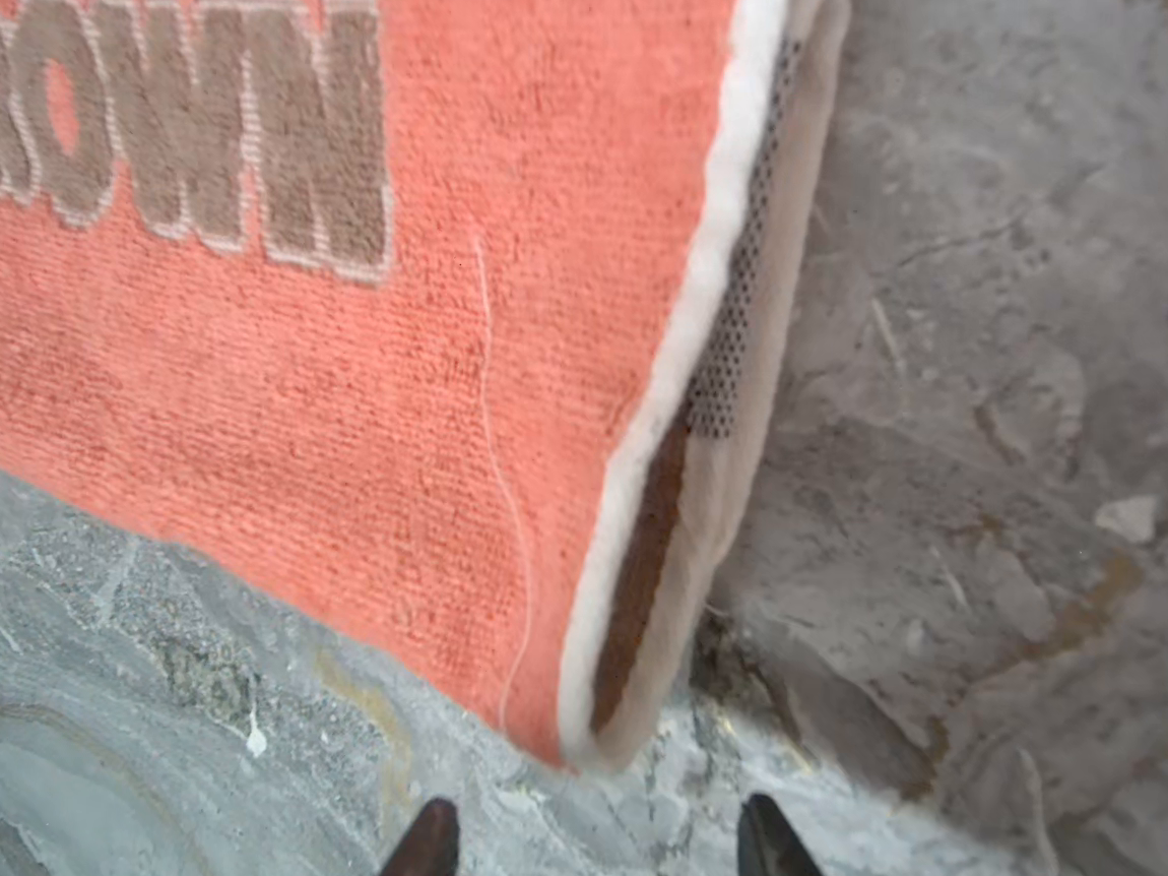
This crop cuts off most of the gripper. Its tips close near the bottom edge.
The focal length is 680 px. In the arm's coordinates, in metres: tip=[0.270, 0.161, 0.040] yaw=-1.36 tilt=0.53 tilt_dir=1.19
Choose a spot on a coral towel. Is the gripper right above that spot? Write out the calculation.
Coral towel: pixel (259, 176)
Going straight down, the gripper lands at: (660, 727)
Offset right in the image ≈ -0.069 m
Offset up in the image ≈ 0.088 m
Image right, in the arm's axes = (cos(yaw), sin(yaw)) = (cos(-1.36), sin(-1.36)) = (0.209, -0.978)
Image up, in the arm's axes = (-sin(yaw), cos(yaw)) = (0.978, 0.209)
Move = offset right · image right + offset up · image up = -0.069 · (0.209, -0.978) + 0.088 · (0.978, 0.209) = (0.072, 0.086) m
New position = tip + move = (0.270, 0.161) + (0.072, 0.086) = (0.342, 0.247) m
Distance to move = √(0.072² + 0.086²) = 0.112 m
Lined up (within 0.02 m)? 0.112 ≥ 0.02, so no
